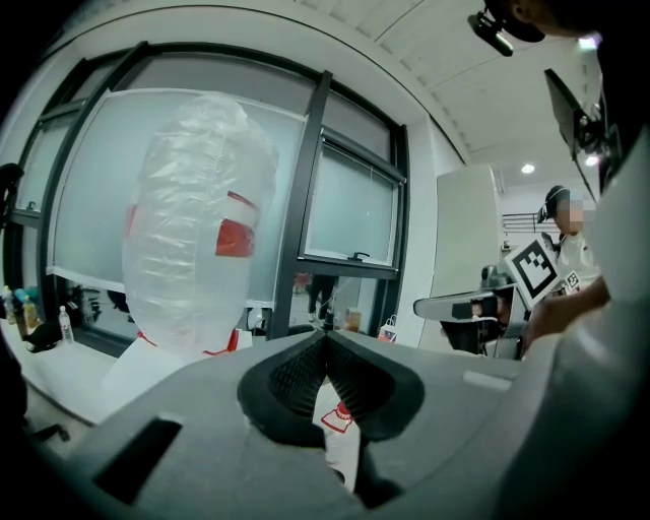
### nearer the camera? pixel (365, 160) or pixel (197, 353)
Pixel (197, 353)

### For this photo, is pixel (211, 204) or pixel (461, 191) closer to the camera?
Pixel (211, 204)

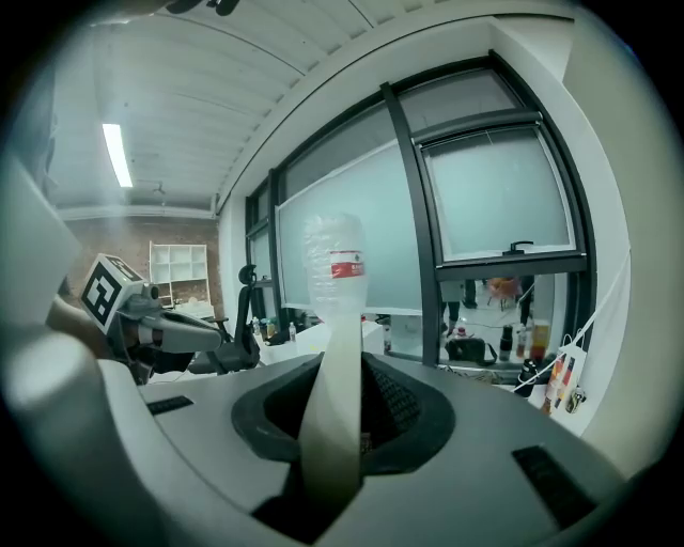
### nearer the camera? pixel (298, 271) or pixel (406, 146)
Pixel (406, 146)

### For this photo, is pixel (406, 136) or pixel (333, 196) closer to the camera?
Pixel (406, 136)

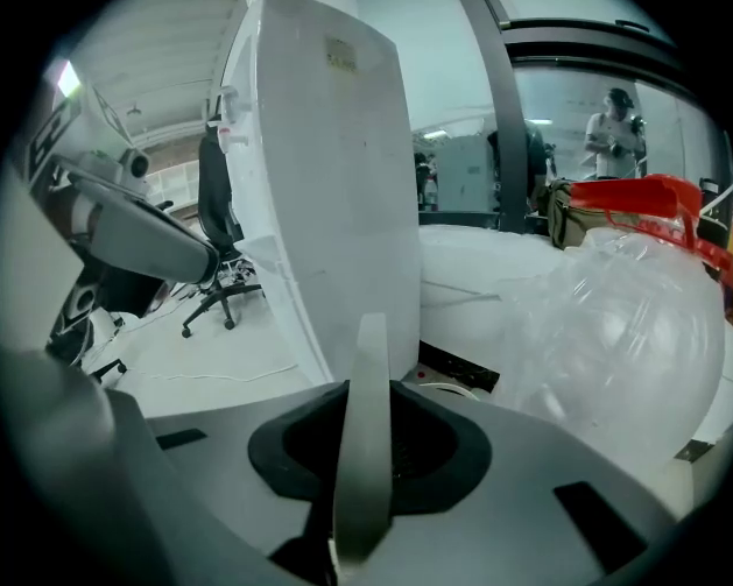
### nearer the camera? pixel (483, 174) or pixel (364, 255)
Pixel (364, 255)

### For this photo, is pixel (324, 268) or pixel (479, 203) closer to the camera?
Pixel (324, 268)

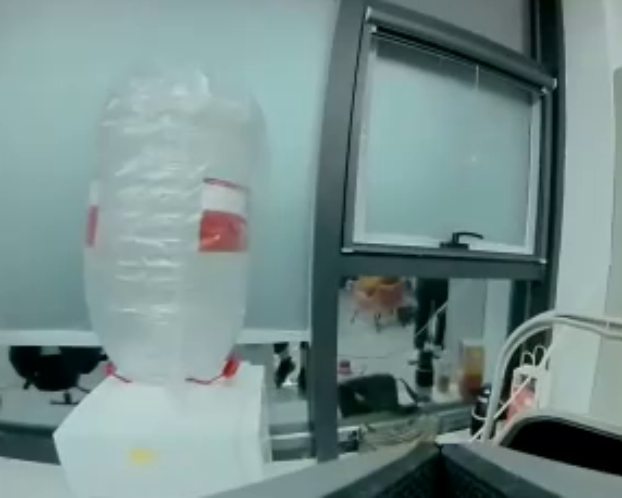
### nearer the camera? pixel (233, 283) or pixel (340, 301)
Pixel (233, 283)

